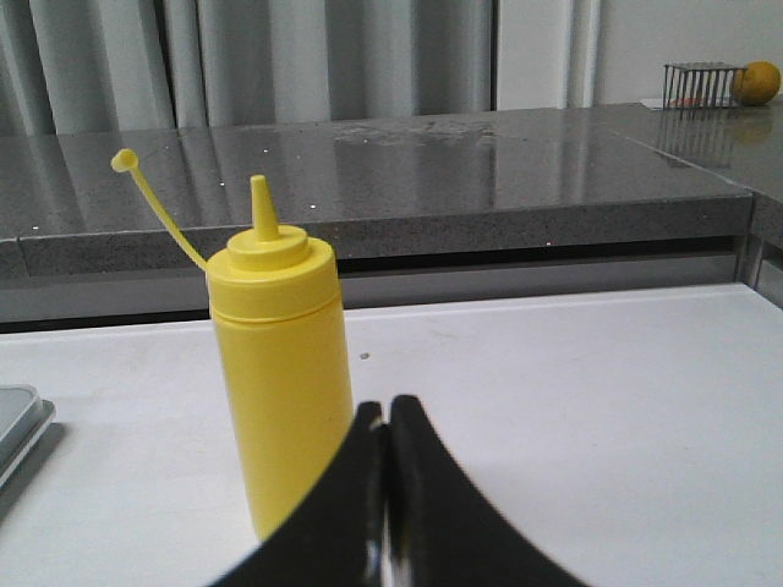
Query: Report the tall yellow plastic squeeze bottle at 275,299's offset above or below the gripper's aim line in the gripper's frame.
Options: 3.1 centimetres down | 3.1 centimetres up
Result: 3.1 centimetres down
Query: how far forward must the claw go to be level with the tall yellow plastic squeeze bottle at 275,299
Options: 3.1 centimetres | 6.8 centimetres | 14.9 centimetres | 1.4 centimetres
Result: 14.9 centimetres
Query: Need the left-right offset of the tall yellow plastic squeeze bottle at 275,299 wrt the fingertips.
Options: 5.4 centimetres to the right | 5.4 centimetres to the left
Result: 5.4 centimetres to the left
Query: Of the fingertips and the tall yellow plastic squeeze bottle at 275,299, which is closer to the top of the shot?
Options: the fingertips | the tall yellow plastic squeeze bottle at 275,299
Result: the tall yellow plastic squeeze bottle at 275,299
